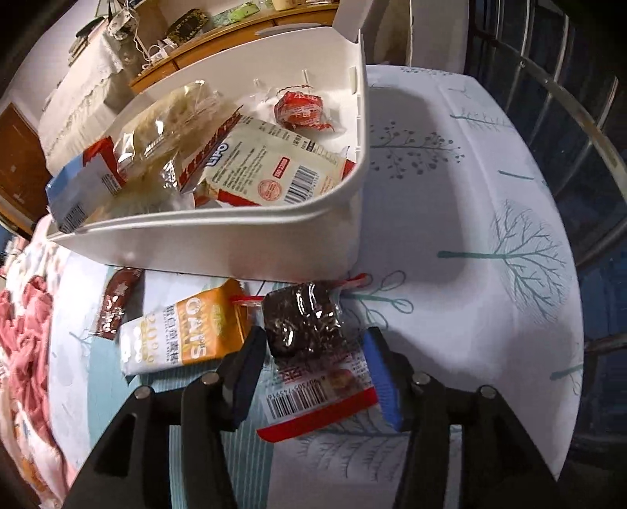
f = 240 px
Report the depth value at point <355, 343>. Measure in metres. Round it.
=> The depth is 0.13 m.
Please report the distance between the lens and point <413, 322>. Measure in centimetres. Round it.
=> Maybe 13 cm.
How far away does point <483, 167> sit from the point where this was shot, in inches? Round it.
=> Estimated at 6 in.
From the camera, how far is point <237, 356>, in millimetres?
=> It's about 90 mm away.
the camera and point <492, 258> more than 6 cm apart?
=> Yes
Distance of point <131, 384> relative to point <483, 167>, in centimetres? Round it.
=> Around 36 cm.
